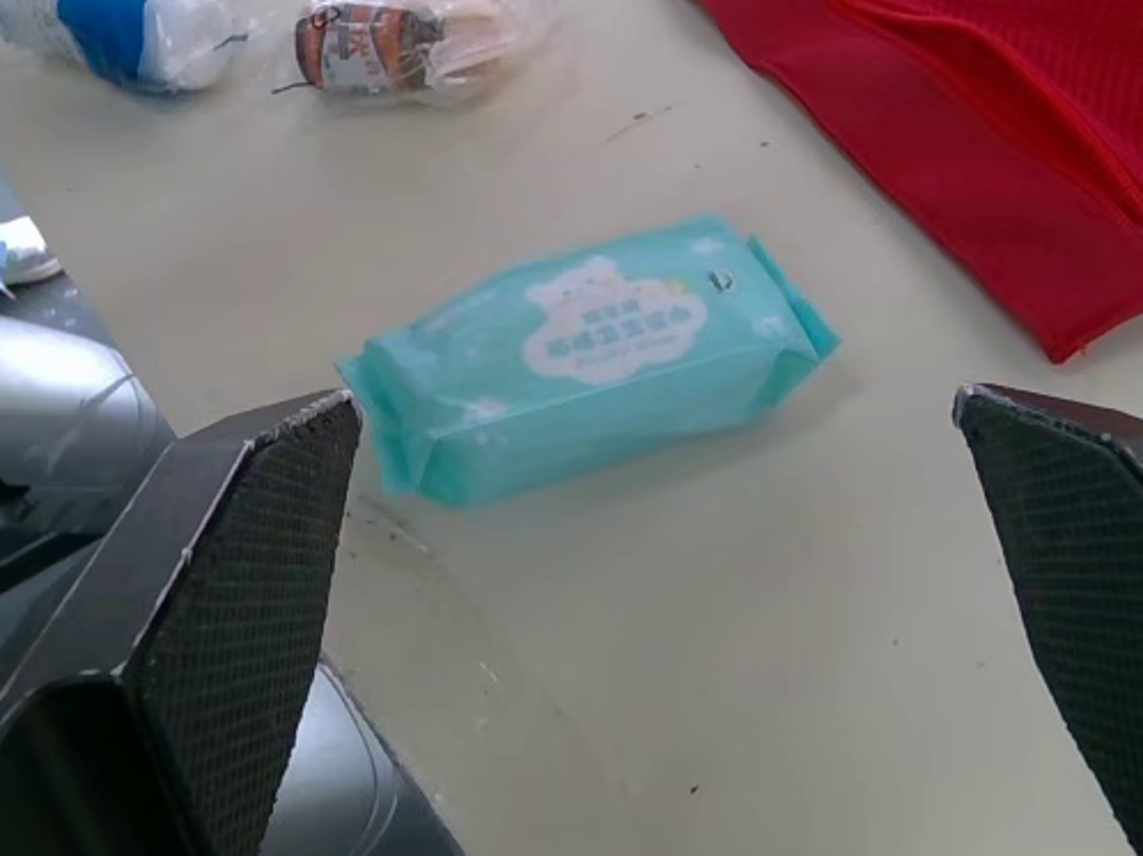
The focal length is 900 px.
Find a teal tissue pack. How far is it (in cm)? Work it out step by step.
Position in the image: (600, 354)
Endpoints: (559, 256), (618, 457)
Apparent size = sqrt((618 - 559)**2 + (457 - 256)**2) = 209 px
Physical size ~ 4.8 cm
Distance from the camera = focal length * physical size / apparent size = 900 * 4.8 / 209 = 20.7 cm
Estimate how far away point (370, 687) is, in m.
0.178
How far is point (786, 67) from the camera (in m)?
0.285
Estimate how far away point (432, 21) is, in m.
0.291
